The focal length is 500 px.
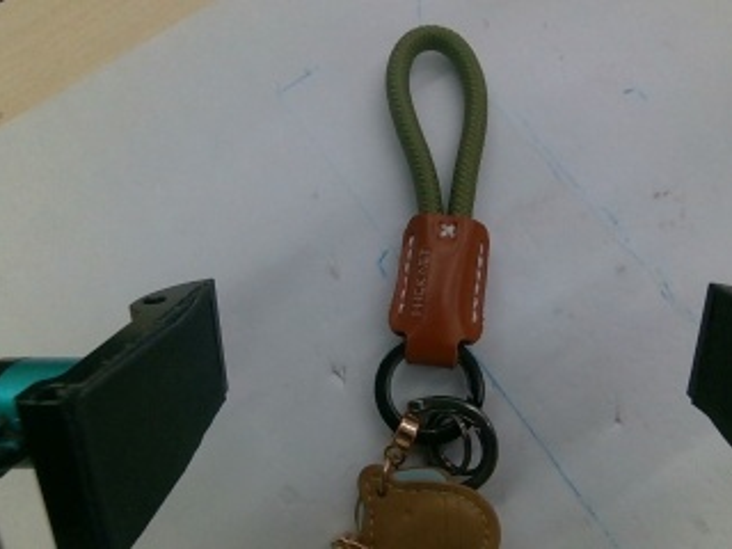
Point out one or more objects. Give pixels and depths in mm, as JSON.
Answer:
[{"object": "tan leather tag", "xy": [426, 518], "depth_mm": 114}, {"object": "keychain", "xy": [440, 300], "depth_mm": 124}]

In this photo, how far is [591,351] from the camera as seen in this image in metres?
0.129

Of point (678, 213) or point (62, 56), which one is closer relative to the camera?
point (678, 213)

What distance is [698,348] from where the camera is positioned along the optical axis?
0.088 metres

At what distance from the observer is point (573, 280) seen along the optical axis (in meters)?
0.134

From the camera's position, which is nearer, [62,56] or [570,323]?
[570,323]

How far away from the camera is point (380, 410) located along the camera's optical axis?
0.412 feet

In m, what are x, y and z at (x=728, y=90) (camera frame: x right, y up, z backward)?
(0.112, 0.057, -0.143)

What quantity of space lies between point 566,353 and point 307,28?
0.135 metres

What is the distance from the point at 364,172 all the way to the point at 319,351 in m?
0.056

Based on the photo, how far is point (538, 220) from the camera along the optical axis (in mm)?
141

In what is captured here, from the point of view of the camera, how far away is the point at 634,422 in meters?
0.122

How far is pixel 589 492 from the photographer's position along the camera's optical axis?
0.119 m

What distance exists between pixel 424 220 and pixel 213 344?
0.207ft

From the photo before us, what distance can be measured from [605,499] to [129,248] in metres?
0.151

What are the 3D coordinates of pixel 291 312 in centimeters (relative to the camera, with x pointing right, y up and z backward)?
(-2.1, -1.1, -14.4)

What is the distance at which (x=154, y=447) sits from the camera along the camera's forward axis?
0.236 feet
